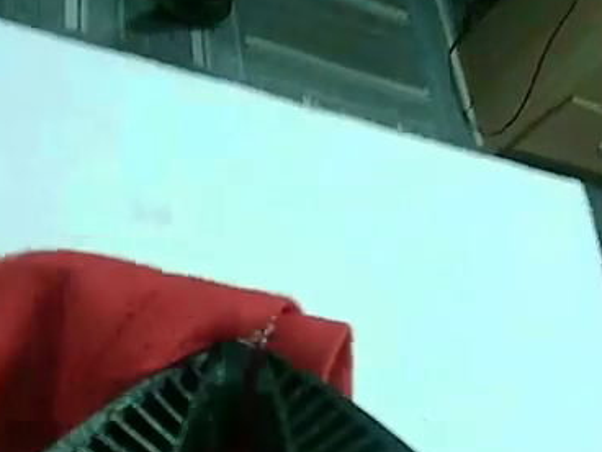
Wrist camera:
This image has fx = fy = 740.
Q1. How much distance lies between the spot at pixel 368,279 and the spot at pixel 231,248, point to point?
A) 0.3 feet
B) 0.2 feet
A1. B

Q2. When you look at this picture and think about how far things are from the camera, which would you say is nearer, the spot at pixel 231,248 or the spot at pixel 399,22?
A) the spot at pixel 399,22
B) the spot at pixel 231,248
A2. B

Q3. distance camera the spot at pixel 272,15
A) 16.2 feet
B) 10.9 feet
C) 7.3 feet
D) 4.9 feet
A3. D

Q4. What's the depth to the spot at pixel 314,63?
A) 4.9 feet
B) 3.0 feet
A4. A

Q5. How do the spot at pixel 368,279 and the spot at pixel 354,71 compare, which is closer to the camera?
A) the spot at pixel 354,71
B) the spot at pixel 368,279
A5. B

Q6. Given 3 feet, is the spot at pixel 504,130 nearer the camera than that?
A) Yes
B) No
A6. B

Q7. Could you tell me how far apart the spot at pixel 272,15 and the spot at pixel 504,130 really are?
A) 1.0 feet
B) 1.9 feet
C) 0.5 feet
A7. B

